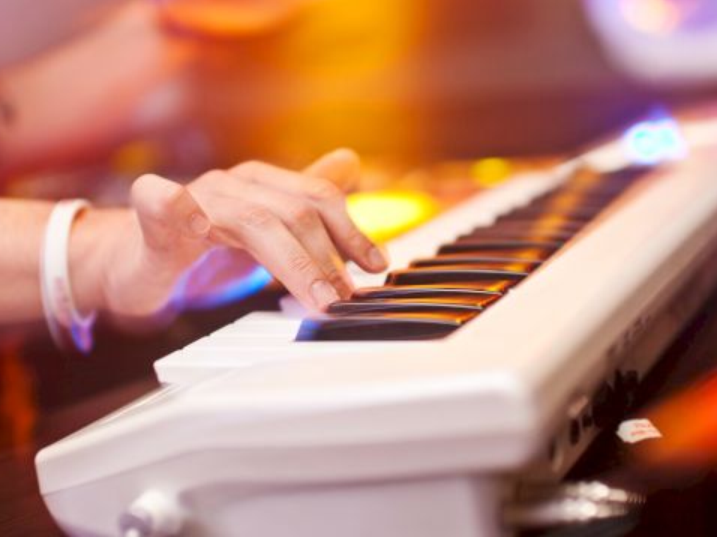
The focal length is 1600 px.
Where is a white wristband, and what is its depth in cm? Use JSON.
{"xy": [62, 281], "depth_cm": 83.6}
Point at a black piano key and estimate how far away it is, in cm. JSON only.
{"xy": [383, 327], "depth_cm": 64.0}
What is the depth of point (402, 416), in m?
0.537
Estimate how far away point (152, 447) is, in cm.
58.3
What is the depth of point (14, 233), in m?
0.847
